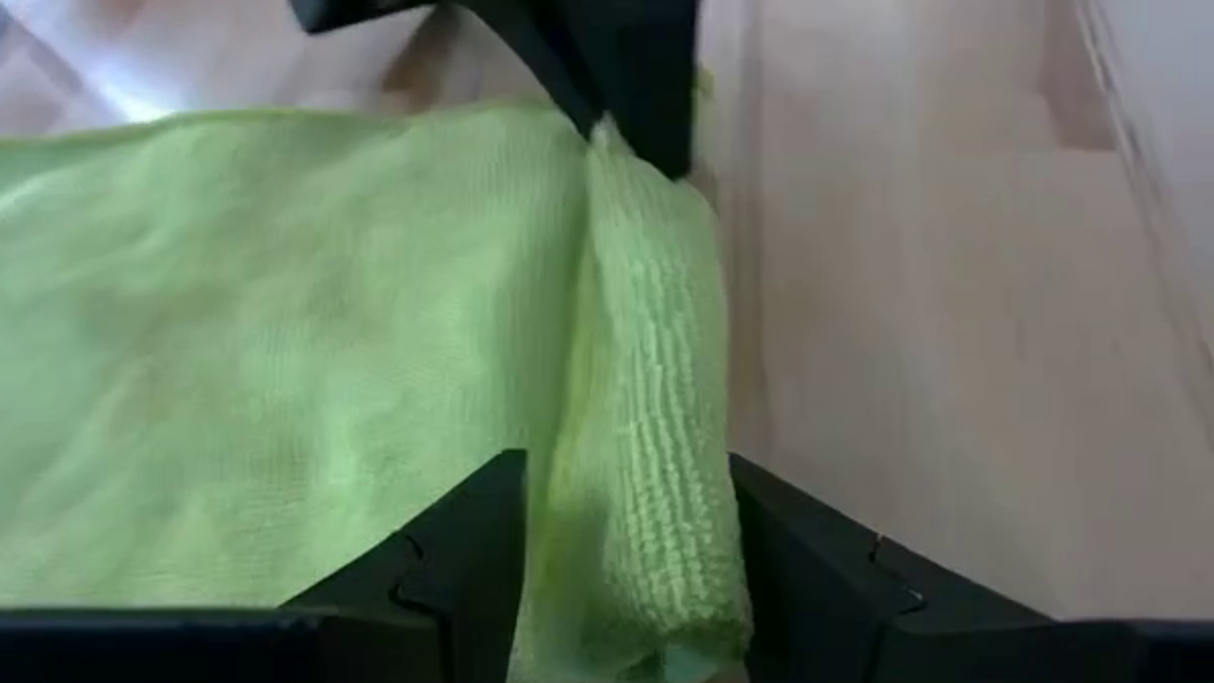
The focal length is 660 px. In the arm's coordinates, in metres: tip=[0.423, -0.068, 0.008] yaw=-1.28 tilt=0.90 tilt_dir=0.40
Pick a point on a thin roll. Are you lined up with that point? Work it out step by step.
Thin roll: at (651, 487)
Where the gripper would land, going straight down: (631, 484)
Gap right in the image: about 0.004 m
Gap up in the image: about -0.004 m
Image right, in the arm's axes = (cos(yaw), sin(yaw)) = (cos(-1.28), sin(-1.28)) = (0.287, -0.958)
Image up, in the arm's axes = (-sin(yaw), cos(yaw)) = (0.958, 0.287)
Move = gap right * image right + gap up * image up = 0.004 * (0.287, -0.958) + (-0.004) * (0.958, 0.287) = (-0.003, -0.005) m
Target = tip + move = (0.423, -0.068) + (-0.003, -0.005) = (0.420, -0.073) m
Distance to move = sqrt((-0.003)^2 + (-0.005)^2) = 0.006 m
Lined up (within 0.02 m)? 0.006 < 0.02, so yes
